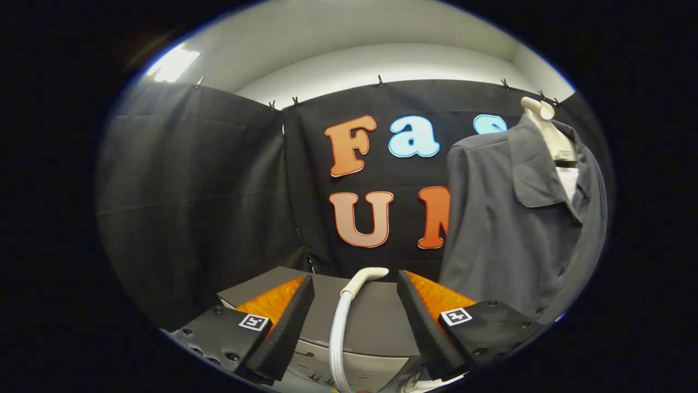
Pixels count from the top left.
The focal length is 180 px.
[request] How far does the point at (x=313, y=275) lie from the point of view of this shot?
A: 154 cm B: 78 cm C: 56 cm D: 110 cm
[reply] C
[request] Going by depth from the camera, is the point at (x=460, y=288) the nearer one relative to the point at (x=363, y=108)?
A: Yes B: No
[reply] A
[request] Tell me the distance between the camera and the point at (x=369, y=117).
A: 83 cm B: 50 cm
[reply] A
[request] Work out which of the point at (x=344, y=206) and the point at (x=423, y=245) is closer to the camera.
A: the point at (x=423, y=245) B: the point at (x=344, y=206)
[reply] A
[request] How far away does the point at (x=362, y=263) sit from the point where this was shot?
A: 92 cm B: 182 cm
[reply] A
